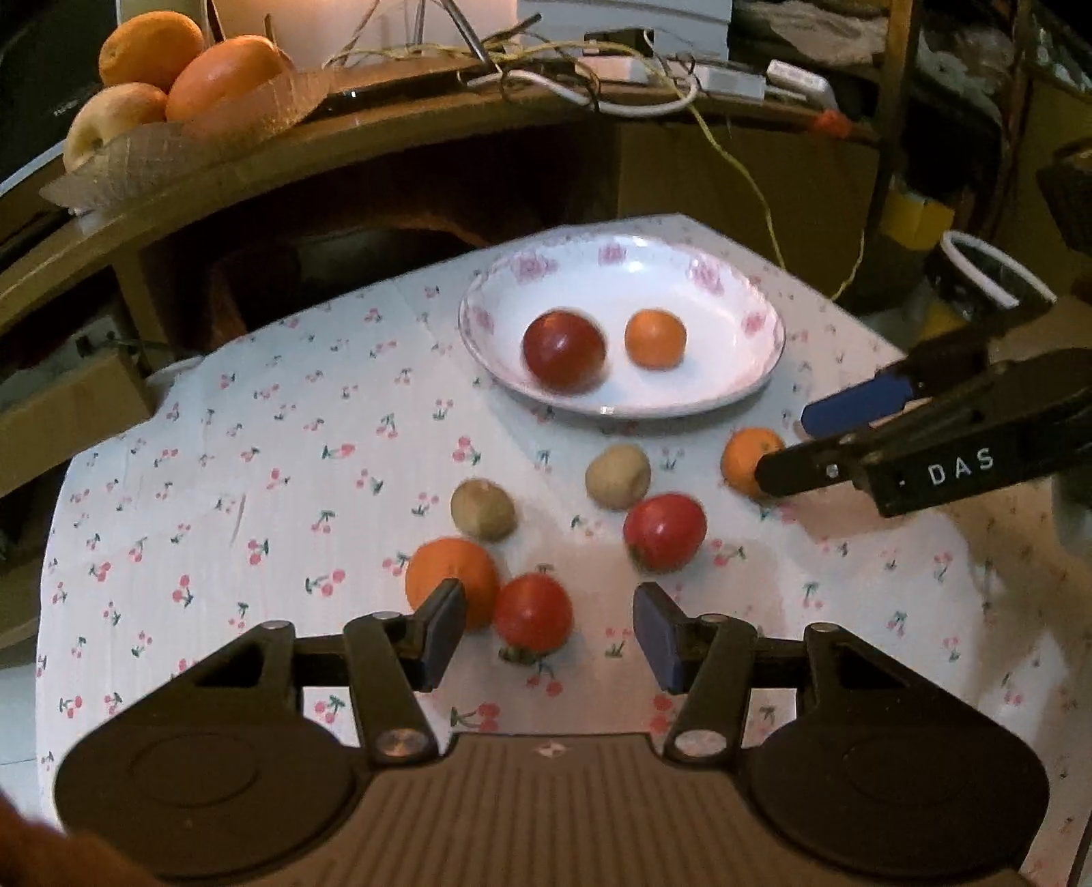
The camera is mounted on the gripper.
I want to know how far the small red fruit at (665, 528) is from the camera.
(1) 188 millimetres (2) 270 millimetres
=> 1
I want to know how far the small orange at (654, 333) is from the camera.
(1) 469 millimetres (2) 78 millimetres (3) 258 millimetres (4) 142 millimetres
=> 3
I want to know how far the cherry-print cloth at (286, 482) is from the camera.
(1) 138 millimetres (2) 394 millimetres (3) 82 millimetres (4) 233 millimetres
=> 4
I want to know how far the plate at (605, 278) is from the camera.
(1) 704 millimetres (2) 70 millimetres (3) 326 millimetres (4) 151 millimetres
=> 3
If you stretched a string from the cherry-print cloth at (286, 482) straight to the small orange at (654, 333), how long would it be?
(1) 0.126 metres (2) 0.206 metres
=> 2
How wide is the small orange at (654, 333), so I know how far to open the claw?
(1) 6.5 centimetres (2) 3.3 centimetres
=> 2
